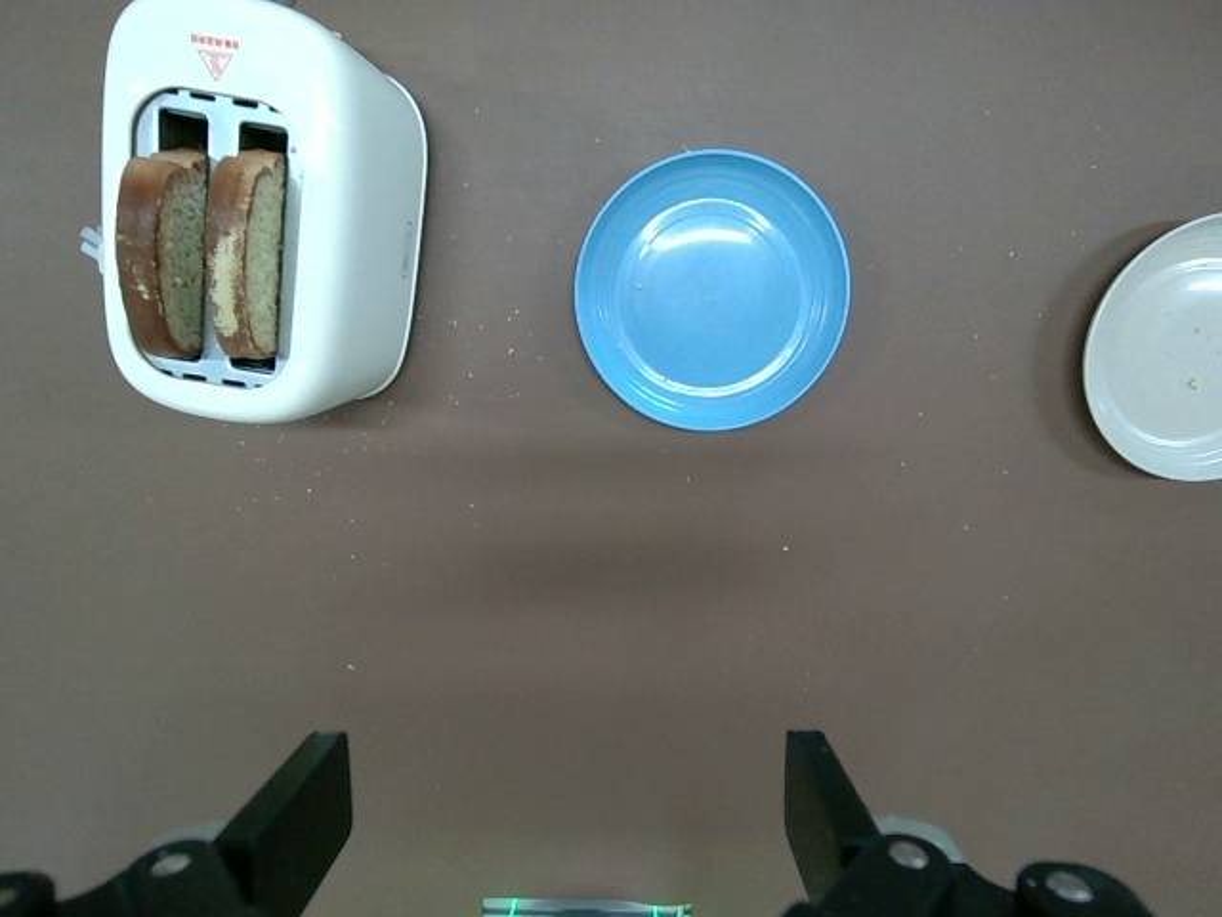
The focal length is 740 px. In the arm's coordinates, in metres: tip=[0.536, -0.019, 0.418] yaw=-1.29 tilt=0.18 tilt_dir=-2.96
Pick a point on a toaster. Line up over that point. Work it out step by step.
Toaster: pixel (222, 77)
Spot straight below the gripper: (613, 402)
Gap right in the image ≈ -0.191 m
Gap up in the image ≈ 0.201 m
Image right, in the arm's axes = (cos(yaw), sin(yaw)) = (cos(-1.29), sin(-1.29)) = (0.277, -0.961)
Image up, in the arm's axes = (-sin(yaw), cos(yaw)) = (0.961, 0.277)
Move = gap right × image right + gap up × image up = -0.191 × (0.277, -0.961) + 0.201 × (0.961, 0.277) = (0.140, 0.239) m
New position = tip + move = (0.536, -0.019) + (0.140, 0.239) = (0.676, 0.220) m
Length of the move = √(0.140² + 0.239²) = 0.277 m
Lined up already (within 0.02 m)? 0.277 ≥ 0.02, so no
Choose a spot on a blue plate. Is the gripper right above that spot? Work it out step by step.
Blue plate: pixel (715, 258)
Spot straight below the gripper: (613, 402)
Gap right in the image ≈ 0.076 m
Gap up in the image ≈ 0.106 m
Image right, in the arm's axes = (cos(yaw), sin(yaw)) = (cos(-1.29), sin(-1.29)) = (0.277, -0.961)
Image up, in the arm's axes = (-sin(yaw), cos(yaw)) = (0.961, 0.277)
Move = gap right × image right + gap up × image up = 0.076 × (0.277, -0.961) + 0.106 × (0.961, 0.277) = (0.123, -0.044) m
New position = tip + move = (0.536, -0.019) + (0.123, -0.044) = (0.659, -0.063) m
Length of the move = √(0.123² + (-0.044)²) = 0.131 m
Lined up (within 0.02 m)? 0.131 ≥ 0.02, so no
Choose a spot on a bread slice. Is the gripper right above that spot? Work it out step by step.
Bread slice: pixel (249, 180)
Spot straight below the gripper: (613, 402)
Gap right in the image ≈ -0.168 m
Gap up in the image ≈ 0.147 m
Image right, in the arm's axes = (cos(yaw), sin(yaw)) = (cos(-1.29), sin(-1.29)) = (0.277, -0.961)
Image up, in the arm's axes = (-sin(yaw), cos(yaw)) = (0.961, 0.277)
Move = gap right × image right + gap up × image up = -0.168 × (0.277, -0.961) + 0.147 × (0.961, 0.277) = (0.095, 0.202) m
New position = tip + move = (0.536, -0.019) + (0.095, 0.202) = (0.631, 0.183) m
Length of the move = √(0.095² + 0.202²) = 0.223 m
Lined up (within 0.02 m)? 0.223 ≥ 0.02, so no
